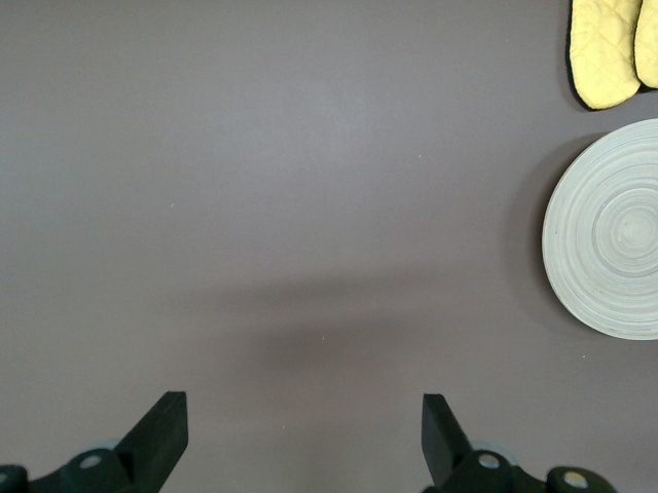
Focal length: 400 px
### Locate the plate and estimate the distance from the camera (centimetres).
column 608, row 248, 54.5 cm

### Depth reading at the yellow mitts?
51.5 cm

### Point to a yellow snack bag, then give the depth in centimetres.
I can't answer that: there isn't a yellow snack bag in the photo.

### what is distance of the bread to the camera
The camera can't see the bread from here.

